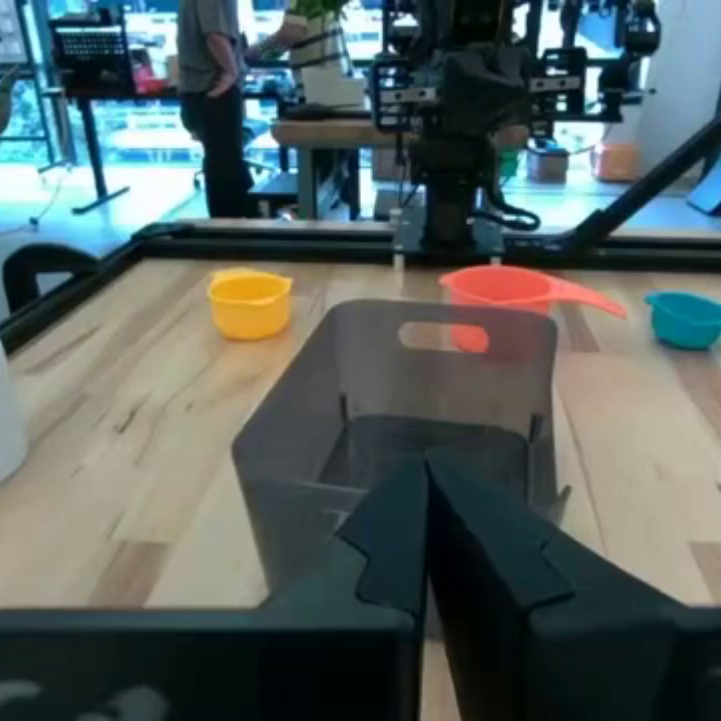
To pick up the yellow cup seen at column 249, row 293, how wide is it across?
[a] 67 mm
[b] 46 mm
[a]
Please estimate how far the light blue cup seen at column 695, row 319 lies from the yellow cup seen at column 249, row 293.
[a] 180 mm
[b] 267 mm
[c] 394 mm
[c]
